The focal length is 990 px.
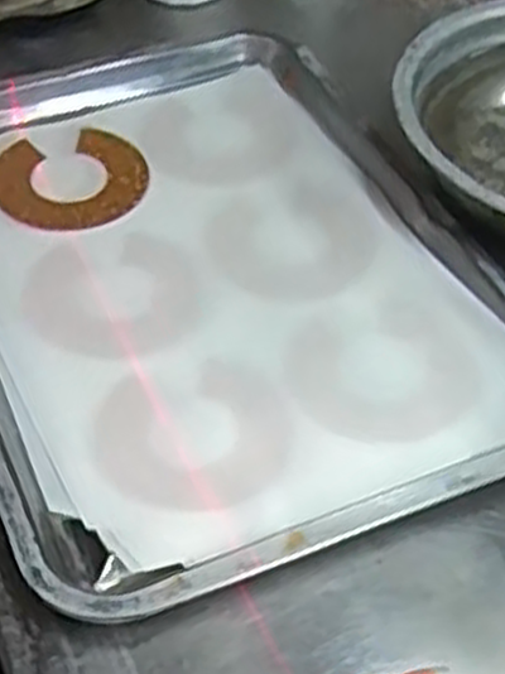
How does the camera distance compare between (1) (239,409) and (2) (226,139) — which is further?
(2) (226,139)

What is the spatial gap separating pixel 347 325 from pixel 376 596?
0.471 ft

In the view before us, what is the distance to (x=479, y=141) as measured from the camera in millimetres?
555

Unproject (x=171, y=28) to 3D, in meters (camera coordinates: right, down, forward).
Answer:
(-0.055, -0.206, 0.679)

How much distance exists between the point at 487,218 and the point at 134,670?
282 millimetres

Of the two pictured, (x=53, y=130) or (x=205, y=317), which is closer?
(x=205, y=317)

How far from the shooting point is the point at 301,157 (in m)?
0.56

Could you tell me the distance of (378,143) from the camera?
0.56 meters

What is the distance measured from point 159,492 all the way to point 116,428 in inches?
1.65

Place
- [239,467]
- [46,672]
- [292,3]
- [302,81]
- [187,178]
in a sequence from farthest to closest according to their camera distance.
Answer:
[292,3] → [302,81] → [187,178] → [239,467] → [46,672]

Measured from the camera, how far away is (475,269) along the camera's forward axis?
49.1 cm

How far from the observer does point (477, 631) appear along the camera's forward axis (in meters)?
0.37

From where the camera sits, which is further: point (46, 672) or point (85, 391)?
point (85, 391)

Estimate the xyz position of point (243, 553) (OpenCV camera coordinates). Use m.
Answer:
(-0.004, 0.083, 0.372)

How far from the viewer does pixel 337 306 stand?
0.49 metres

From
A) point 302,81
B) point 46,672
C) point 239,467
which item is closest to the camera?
point 46,672

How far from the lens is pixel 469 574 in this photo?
1.283ft

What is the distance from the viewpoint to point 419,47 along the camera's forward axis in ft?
1.83

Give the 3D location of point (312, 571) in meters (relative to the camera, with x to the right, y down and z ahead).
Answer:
(0.024, 0.094, 0.389)

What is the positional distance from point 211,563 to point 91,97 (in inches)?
12.86

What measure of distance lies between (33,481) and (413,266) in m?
0.22

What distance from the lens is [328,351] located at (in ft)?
1.52

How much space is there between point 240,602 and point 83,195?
0.26m
